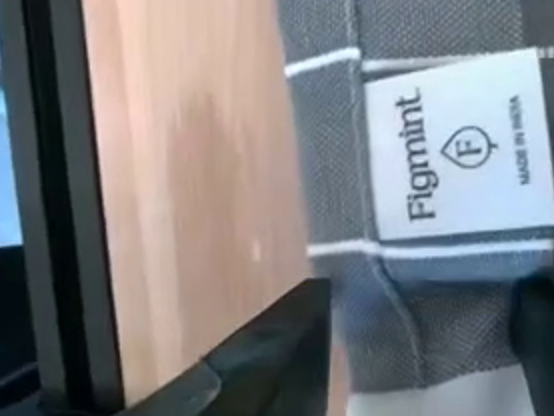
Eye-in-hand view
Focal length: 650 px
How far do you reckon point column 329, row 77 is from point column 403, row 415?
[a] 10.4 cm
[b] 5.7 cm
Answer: [b] 5.7 cm
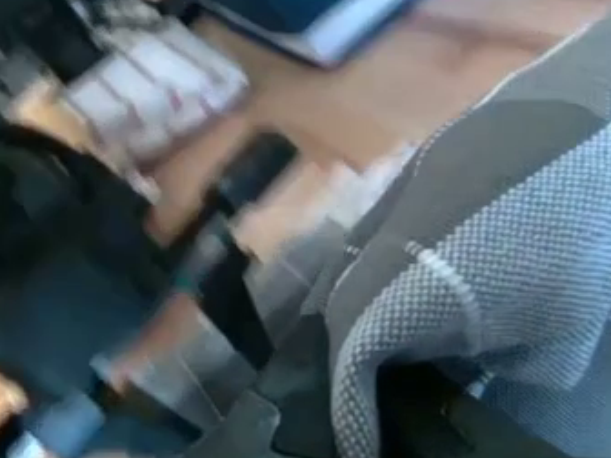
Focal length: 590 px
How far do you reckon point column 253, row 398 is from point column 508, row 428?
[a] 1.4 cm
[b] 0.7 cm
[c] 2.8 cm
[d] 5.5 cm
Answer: [c] 2.8 cm
